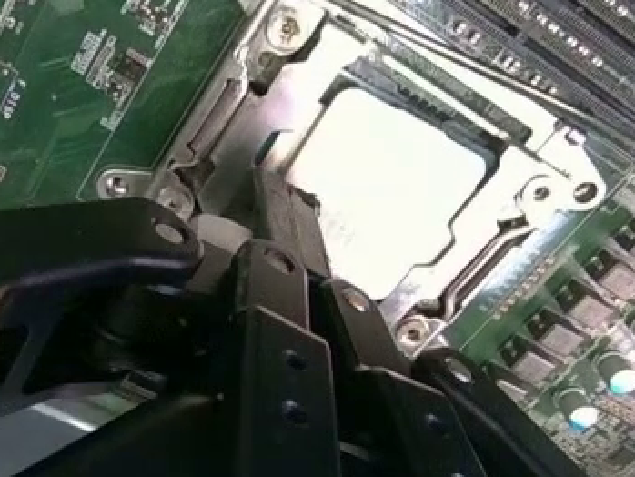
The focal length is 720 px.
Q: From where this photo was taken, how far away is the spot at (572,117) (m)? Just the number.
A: 0.171
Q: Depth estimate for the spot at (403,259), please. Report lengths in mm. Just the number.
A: 175
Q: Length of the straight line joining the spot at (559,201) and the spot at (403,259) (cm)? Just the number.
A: 3.9
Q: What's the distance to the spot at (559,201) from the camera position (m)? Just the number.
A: 0.178
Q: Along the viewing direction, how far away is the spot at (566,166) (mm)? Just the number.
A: 177
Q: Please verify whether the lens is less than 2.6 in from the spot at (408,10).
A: No
